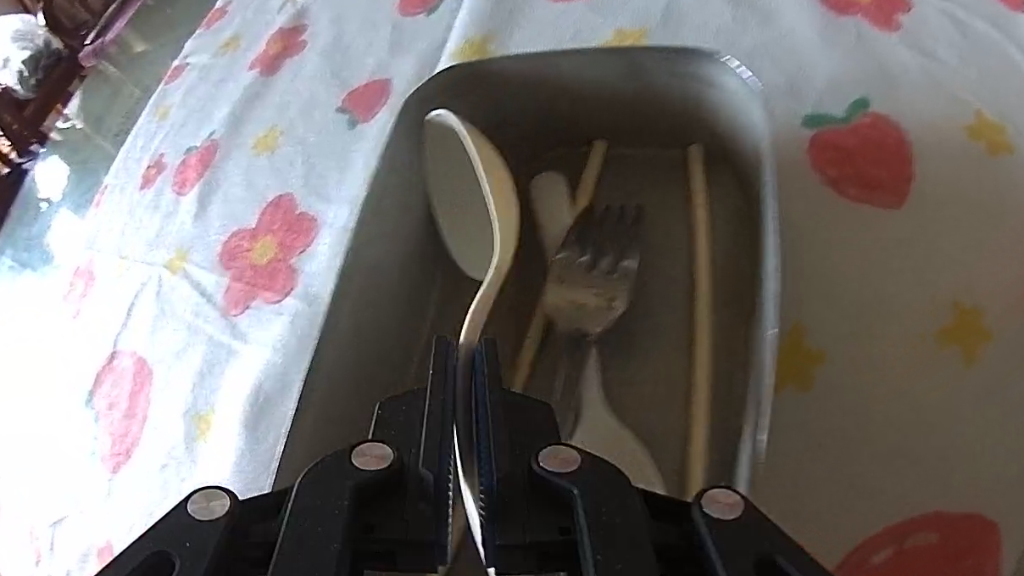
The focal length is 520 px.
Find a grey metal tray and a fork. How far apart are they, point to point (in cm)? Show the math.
Grey metal tray: at (652, 103), depth ~ 17.2 cm
Fork: at (591, 276), depth ~ 16.1 cm
Gap in the image plane ~ 6.4 cm
Depth gap = 17.2 - 16.1 = 1.1 cm
Total distance = sqrt(gap in the image plane**2 + depth gap**2) = sqrt(6.4**2 + 1.1**2) = 6.5 cm
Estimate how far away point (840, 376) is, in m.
0.130
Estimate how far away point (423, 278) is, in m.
0.194
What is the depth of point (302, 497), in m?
0.069
